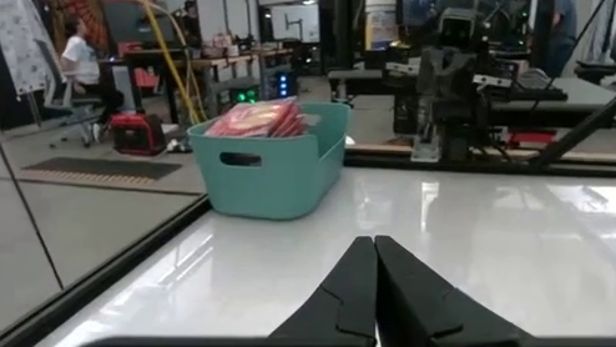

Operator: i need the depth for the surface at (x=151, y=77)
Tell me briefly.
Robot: The surface at (x=151, y=77) sits 15.2 ft from the camera.
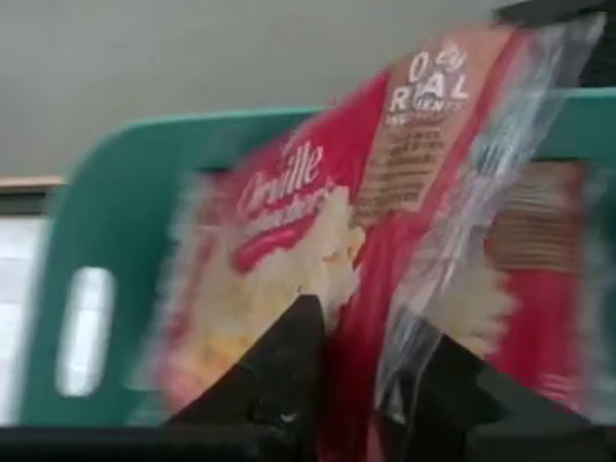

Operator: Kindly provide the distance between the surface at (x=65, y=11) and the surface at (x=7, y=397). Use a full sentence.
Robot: In the real scene, the surface at (x=65, y=11) and the surface at (x=7, y=397) are separated by 5.4 ft, point to point.
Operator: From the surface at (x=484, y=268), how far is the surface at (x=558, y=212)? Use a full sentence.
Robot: The distance from the surface at (x=484, y=268) to the surface at (x=558, y=212) is 0.1 ft.
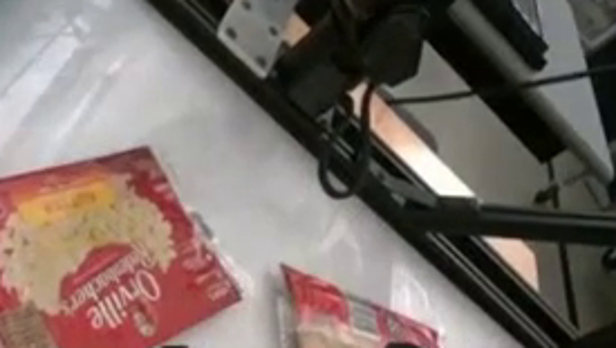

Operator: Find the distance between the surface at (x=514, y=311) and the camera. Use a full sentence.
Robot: The surface at (x=514, y=311) appears at a camera distance of 2.2 ft.
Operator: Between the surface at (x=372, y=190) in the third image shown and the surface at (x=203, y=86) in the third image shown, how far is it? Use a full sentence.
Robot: Measured point to point, the surface at (x=203, y=86) in the third image shown and the surface at (x=372, y=190) in the third image shown are 0.5 ft apart.
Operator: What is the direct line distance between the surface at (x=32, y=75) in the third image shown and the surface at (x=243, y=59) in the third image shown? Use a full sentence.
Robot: A straight line from the surface at (x=32, y=75) in the third image shown to the surface at (x=243, y=59) in the third image shown would be 0.6 ft long.
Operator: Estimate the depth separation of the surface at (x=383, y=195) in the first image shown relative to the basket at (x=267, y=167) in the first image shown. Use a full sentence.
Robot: The surface at (x=383, y=195) in the first image shown is more remote from the camera than the basket at (x=267, y=167) in the first image shown by 0.3 ft.
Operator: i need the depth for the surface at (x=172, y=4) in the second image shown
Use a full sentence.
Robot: Seen from the camera, the surface at (x=172, y=4) in the second image shown lies at a depth of 5.0 ft.
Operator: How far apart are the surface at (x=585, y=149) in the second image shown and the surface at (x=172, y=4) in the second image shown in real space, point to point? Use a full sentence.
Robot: In the real scene, the surface at (x=585, y=149) in the second image shown and the surface at (x=172, y=4) in the second image shown are separated by 5.1 ft, point to point.
